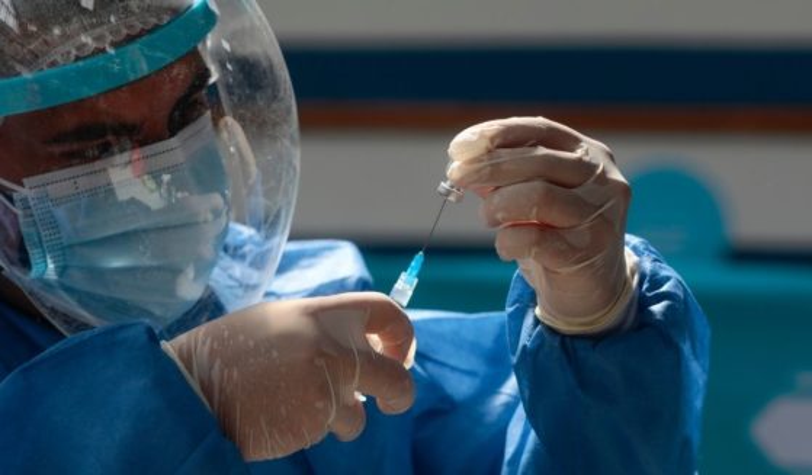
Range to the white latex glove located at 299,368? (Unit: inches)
42.0
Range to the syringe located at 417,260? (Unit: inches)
47.5
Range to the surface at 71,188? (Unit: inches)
45.5
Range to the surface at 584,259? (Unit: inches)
45.0
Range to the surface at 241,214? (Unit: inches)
49.4
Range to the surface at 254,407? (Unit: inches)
42.2
